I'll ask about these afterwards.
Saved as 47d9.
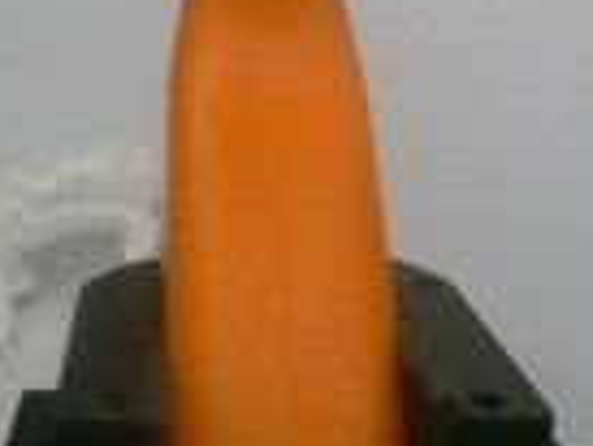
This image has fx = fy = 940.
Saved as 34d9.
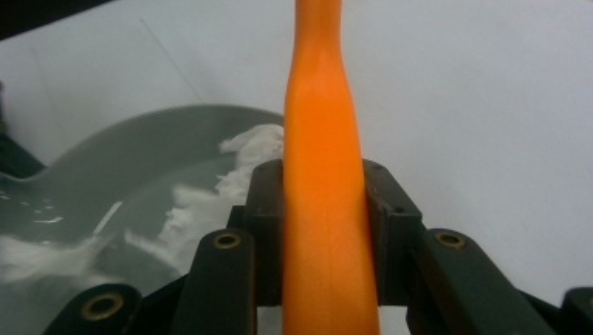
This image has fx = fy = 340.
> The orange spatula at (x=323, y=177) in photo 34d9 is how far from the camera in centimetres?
The orange spatula at (x=323, y=177) in photo 34d9 is at a depth of 9.2 cm.
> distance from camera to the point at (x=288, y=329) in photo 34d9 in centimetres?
The z-distance from the camera to the point at (x=288, y=329) in photo 34d9 is 7.4 cm.
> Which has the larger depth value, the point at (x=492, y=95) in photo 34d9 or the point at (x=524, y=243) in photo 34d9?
Of the point at (x=492, y=95) in photo 34d9 and the point at (x=524, y=243) in photo 34d9, the more remote from the camera is the point at (x=492, y=95) in photo 34d9.
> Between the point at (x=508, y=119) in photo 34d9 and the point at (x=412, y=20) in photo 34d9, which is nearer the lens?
In the comparison between the point at (x=412, y=20) in photo 34d9 and the point at (x=508, y=119) in photo 34d9, the closer to the camera is the point at (x=508, y=119) in photo 34d9.
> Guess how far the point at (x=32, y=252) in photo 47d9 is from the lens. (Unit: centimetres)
In camera coordinates, the point at (x=32, y=252) in photo 47d9 has a depth of 28.2 cm.
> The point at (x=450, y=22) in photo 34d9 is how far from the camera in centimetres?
Looking through the camera, the point at (x=450, y=22) in photo 34d9 is about 26.2 cm away.
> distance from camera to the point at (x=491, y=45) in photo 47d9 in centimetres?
From the lens, the point at (x=491, y=45) in photo 47d9 is about 35.6 cm away.
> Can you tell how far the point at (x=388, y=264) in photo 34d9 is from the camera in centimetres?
Along the camera's viewing axis, the point at (x=388, y=264) in photo 34d9 is 7.9 cm out.
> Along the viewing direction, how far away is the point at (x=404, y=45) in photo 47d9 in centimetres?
The image puts the point at (x=404, y=45) in photo 47d9 at a depth of 35.9 cm.
